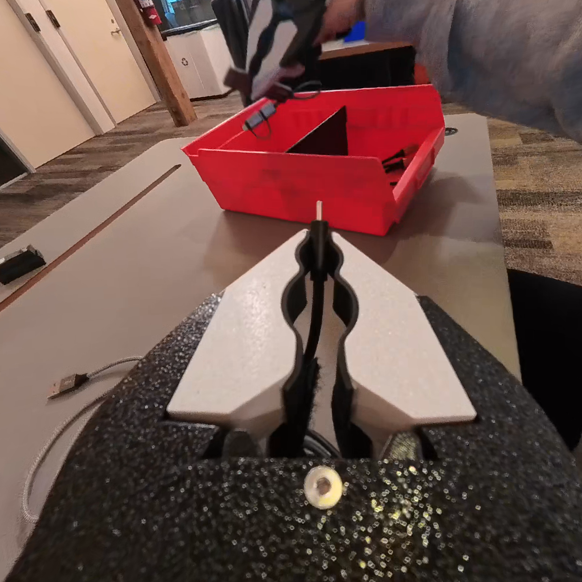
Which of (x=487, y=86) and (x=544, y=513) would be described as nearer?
(x=544, y=513)

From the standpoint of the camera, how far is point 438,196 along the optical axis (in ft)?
1.261

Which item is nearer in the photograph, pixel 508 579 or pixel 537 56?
pixel 508 579

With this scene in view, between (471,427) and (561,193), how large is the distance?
71.43 inches

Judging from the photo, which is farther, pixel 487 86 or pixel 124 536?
pixel 487 86

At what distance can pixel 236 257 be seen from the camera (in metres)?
0.402

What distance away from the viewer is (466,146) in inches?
17.76

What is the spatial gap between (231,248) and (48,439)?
0.820 feet

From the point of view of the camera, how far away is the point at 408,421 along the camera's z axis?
0.064 meters

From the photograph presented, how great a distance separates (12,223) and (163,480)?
3346 mm

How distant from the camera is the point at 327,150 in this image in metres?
0.452

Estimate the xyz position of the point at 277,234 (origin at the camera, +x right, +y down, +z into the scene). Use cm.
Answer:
(-1.5, -7.8, 41.4)

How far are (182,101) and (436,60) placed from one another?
12.381ft

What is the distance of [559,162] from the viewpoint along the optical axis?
1.469 metres

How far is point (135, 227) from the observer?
0.525 m

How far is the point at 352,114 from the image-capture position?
460mm

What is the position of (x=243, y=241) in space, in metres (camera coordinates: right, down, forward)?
(-0.060, -0.069, 0.423)

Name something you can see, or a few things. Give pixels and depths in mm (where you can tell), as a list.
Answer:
- USB-C cable (319,249)
- grey sleeve (535,31): 237 mm
- small black block (15,262): 488 mm
- metal plug (67,384): 321 mm
- red bin (301,187): 359 mm
- dark divider (322,138): 429 mm
